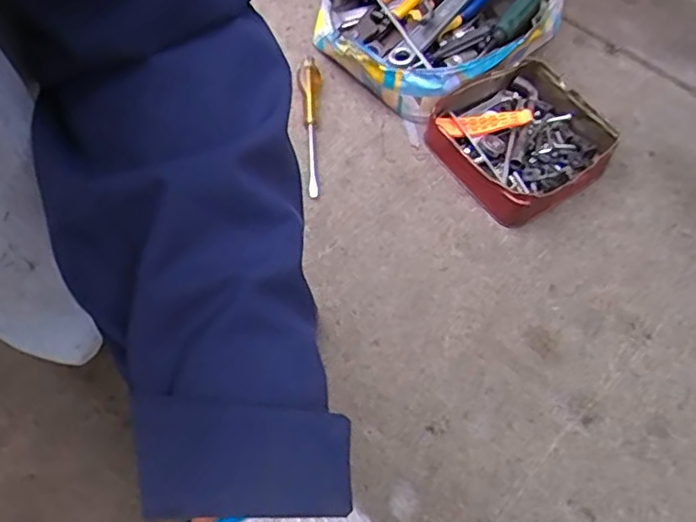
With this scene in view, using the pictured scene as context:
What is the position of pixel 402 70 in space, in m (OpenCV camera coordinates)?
(0.060, -0.211, 0.683)

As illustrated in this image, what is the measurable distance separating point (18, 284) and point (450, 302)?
1.241 ft

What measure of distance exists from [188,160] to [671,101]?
0.667m

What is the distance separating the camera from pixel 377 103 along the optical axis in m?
0.736

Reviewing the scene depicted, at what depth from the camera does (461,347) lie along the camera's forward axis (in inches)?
22.63

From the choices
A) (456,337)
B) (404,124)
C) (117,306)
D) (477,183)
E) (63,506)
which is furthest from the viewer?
(404,124)

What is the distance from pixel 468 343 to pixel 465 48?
0.387m

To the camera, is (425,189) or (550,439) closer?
(550,439)

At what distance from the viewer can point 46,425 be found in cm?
52.4

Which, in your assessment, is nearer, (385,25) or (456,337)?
(456,337)

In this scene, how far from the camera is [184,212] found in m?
0.220

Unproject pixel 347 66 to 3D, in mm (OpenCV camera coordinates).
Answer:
(-1, -231, 737)

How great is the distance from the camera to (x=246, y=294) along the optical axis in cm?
22.4

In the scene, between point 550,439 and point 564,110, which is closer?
point 550,439

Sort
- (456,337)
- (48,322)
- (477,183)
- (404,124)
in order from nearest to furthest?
(48,322), (456,337), (477,183), (404,124)

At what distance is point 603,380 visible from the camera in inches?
22.08

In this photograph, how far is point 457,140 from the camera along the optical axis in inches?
26.42

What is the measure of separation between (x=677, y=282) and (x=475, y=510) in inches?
11.86

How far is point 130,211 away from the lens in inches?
8.74

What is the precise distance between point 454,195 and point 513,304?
14.0cm

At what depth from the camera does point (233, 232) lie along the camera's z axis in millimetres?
230

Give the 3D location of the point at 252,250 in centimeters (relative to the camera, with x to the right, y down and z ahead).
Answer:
(-3.6, -0.4, 23.2)

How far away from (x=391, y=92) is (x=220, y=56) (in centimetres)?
47.2
